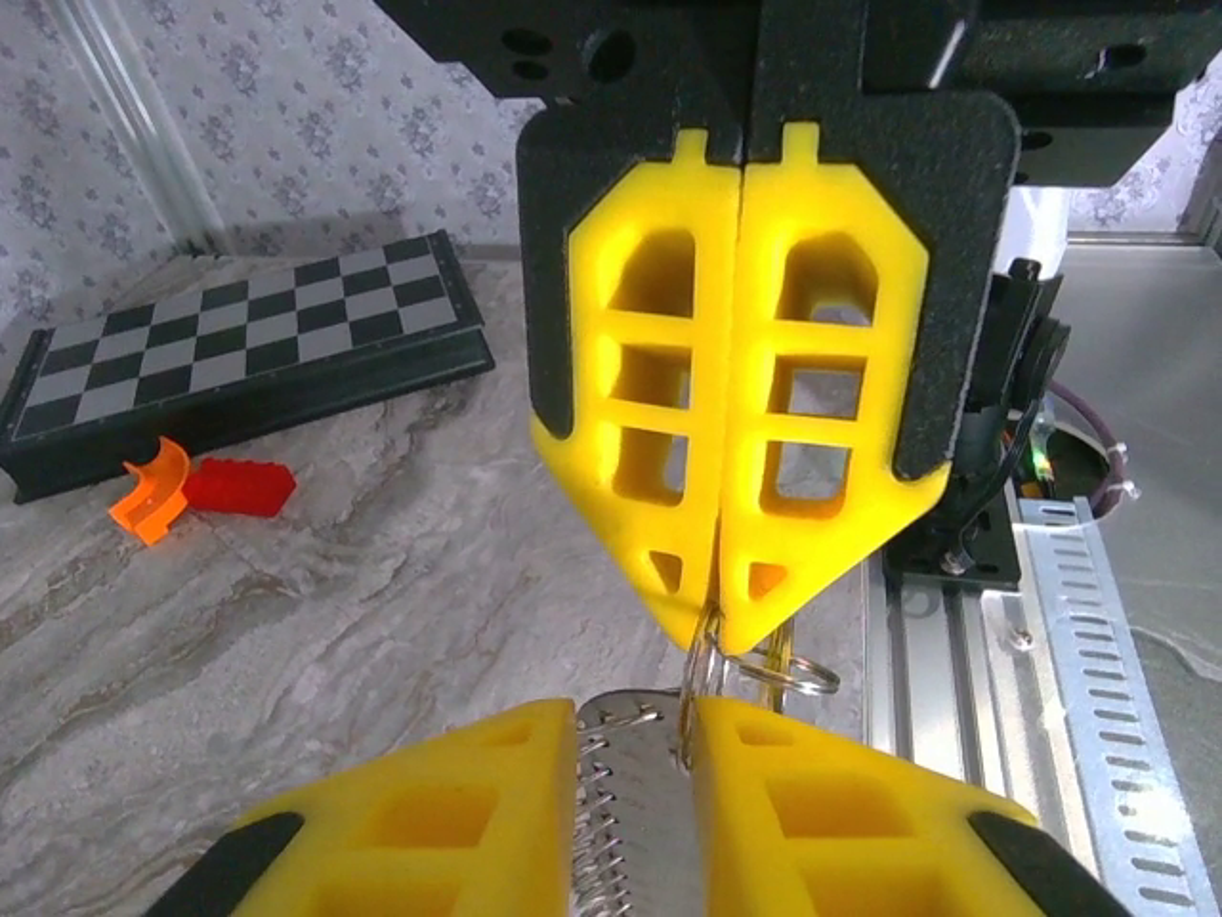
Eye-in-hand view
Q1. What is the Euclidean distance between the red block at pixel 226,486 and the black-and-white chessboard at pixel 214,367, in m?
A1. 0.115 metres

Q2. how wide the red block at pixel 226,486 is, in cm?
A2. 3.5 centimetres

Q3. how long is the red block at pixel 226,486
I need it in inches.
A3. 2.8 inches

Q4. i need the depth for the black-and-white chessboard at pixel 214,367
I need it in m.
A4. 0.559 metres

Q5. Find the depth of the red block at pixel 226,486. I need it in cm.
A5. 49.6 centimetres

